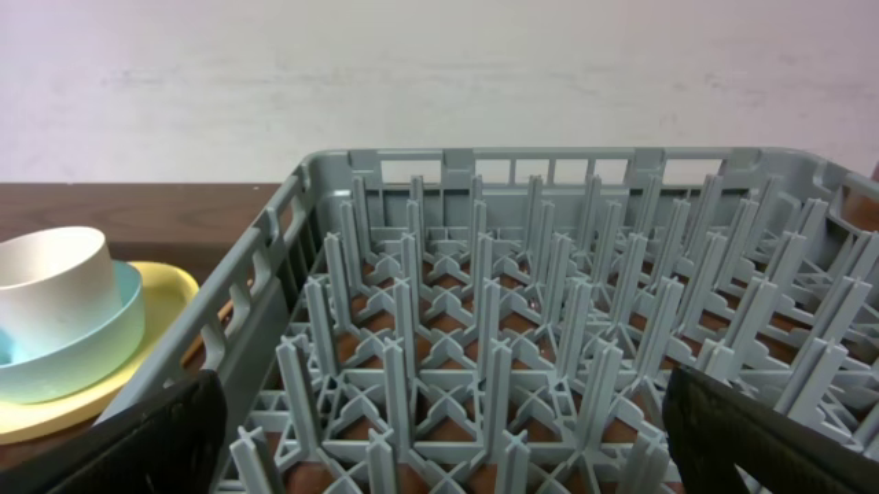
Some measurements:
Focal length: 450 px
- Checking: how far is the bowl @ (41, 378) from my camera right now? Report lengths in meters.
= 0.279
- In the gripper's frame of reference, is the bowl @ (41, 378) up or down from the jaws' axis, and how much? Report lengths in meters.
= down by 0.121
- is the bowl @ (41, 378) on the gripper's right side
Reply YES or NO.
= NO
